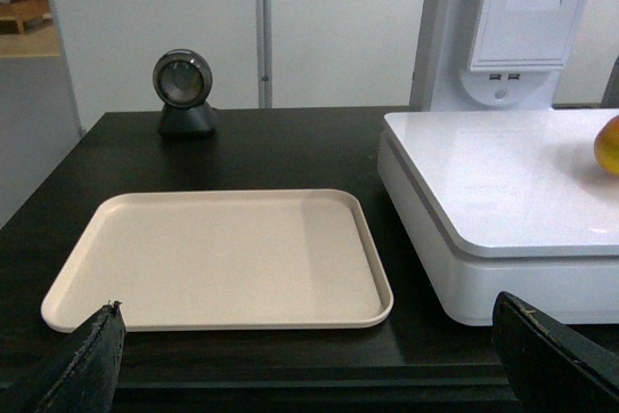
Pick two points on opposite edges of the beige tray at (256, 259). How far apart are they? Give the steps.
True size ≈ 30.7 cm
Edge pixels: (67, 262), (379, 258)
Apparent size = √((379 − 67)² + (262 − 258)²) = 312 px
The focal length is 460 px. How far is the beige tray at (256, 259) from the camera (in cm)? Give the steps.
Depth = focal length × true size / apparent size = 460 × 30.7 / 312 = 45.3 cm
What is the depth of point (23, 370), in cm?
35.6
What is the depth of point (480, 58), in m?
0.57
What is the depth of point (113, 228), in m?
0.52
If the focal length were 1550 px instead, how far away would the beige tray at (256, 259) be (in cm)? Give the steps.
Depth = focal length × true size / apparent size = 1550 × 30.7 / 312 = 152.5 cm
